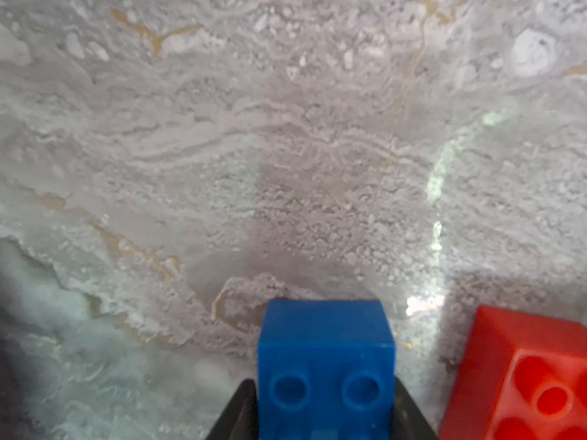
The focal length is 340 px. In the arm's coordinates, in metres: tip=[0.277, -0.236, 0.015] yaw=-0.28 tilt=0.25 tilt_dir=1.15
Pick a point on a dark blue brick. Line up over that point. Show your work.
Dark blue brick: at (325, 354)
Spot straight below the gripper: (321, 392)
Offset right in the image ≈ 0.001 m
Offset up in the image ≈ 0.022 m
Image right, in the arm's axes = (cos(yaw), sin(yaw)) = (cos(-0.28), sin(-0.28)) = (0.961, -0.276)
Image up, in the arm's axes = (-sin(yaw), cos(yaw)) = (0.276, 0.961)
Move = offset right * image right + offset up * image up = 0.001 * (0.961, -0.276) + 0.022 * (0.276, 0.961) = (0.007, 0.021) m
Goal = tip + move = (0.277, -0.236) + (0.007, 0.021) = (0.284, -0.215) m
Length of the move = sqrt(0.007^2 + 0.021^2) = 0.022 m
Lined up before moving (within 0.02 m)? 0.022 >= 0.02, so no
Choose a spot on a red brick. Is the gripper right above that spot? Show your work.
Red brick: at (540, 405)
Spot straight below the gripper: (321, 392)
Offset right in the image ≈ 0.051 m
Offset up in the image ≈ 0.010 m (measured parallel to the ground, though from here the point appears below the landing spot)
Image right, in the arm's axes = (cos(yaw), sin(yaw)) = (cos(-0.28), sin(-0.28)) = (0.961, -0.276)
Image up, in the arm's axes = (-sin(yaw), cos(yaw)) = (0.276, 0.961)
Move = offset right * image right + offset up * image up = 0.051 * (0.961, -0.276) + 0.010 * (0.276, 0.961) = (0.052, -0.004) m
Goal = tip + move = (0.277, -0.236) + (0.052, -0.004) = (0.329, -0.240) m
Length of the move = sqrt(0.052^2 + (-0.004)^2) = 0.052 m
Lined up (within 0.02 m)? 0.052 >= 0.02, so no
